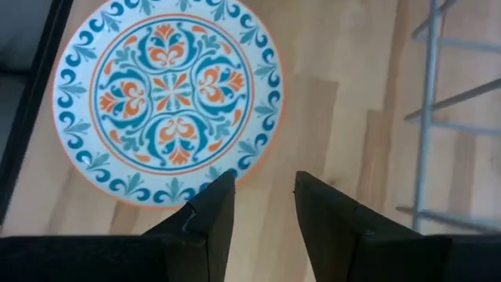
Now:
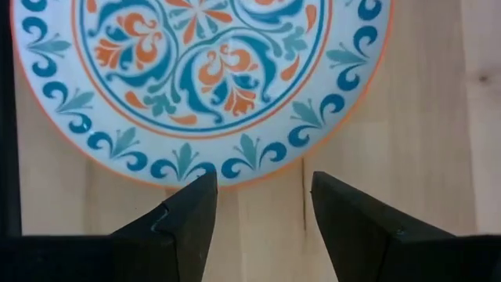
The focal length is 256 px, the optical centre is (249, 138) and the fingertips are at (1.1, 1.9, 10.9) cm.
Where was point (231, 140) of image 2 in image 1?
[166, 179]
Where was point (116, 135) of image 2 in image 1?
[96, 155]
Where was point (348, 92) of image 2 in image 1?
[241, 170]
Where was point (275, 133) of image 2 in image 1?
[193, 182]
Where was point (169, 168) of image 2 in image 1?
[121, 186]
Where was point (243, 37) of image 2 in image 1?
[193, 117]
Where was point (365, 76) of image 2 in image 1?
[253, 163]
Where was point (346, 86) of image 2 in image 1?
[241, 166]
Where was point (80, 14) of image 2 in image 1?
[98, 73]
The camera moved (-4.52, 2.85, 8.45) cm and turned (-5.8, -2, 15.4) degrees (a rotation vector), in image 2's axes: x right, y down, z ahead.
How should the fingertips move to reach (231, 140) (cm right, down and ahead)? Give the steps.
In image 1: (166, 179)
Lens distortion: small
With the camera's turn undone = (166, 179) rotated by (5.8, 2, -15.4) degrees = (187, 172)
Shift in x = 187 - 231 = -44 px
Pixels from centre = 187 - 249 = -62 px
Depth = (focal length * move right - pixels from centre * move ahead) / shift = (256 * (-4.52) - (-62) * 8.45) / (-44) = (-1157.12 - (-523.9)) / (-44) = -633.22 / (-44) = 14.4 cm
Right of the camera = (x - centre x) * depth / focal length = (231 - 249) * 14.4 / 256 = -1.0 cm
Down from the camera = (y - centre y) * depth / focal length = (140 - 138) * 14.4 / 256 = 0.1 cm
Offset = (right, down, depth) - fingertips = (-1.0, 0.1, 14.4) - (1.1, 1.9, 10.9) = (-2.1, -1.8, 3.5) cm
Would the fingertips close on that exact spot? no
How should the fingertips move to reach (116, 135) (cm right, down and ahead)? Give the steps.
In image 1: (96, 155)
Lens distortion: small
With the camera's turn undone = (96, 155) rotated by (5.8, 2, -15.4) degrees = (115, 167)
Shift in y = 167 - 135 = 32 px
Pixels from centre = 167 - 138 = 29 px
Depth = (focal length * move down - pixels from centre * move ahead) / shift = (256 * 2.85 - 29 * 8.45) / 32 = (729.6 - 245.05) / 32 = 484.55 / 32 = 15.1 cm
Right of the camera = (x - centre x) * depth / focal length = (116 - 249) * 15.1 / 256 = -7.8 cm
Down from the camera = (y - centre y) * depth / focal length = (135 - 138) * 15.1 / 256 = -0.2 cm
Offset = (right, down, depth) - fingertips = (-7.8, -0.2, 15.1) - (1.1, 1.9, 10.9) = (-8.9, -2.1, 4.2) cm
Would the fingertips close on that exact spot? no
